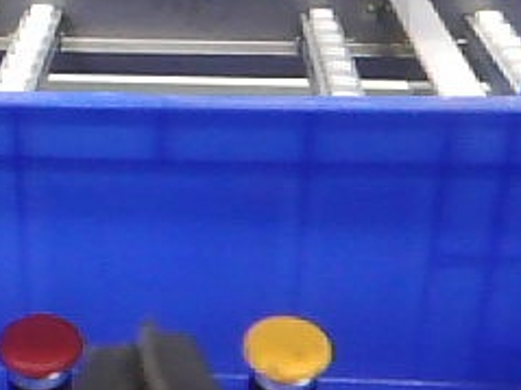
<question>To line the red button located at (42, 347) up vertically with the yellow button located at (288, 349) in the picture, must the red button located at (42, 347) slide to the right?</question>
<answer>yes</answer>
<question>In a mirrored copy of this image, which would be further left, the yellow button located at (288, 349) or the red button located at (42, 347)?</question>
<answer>the yellow button</answer>
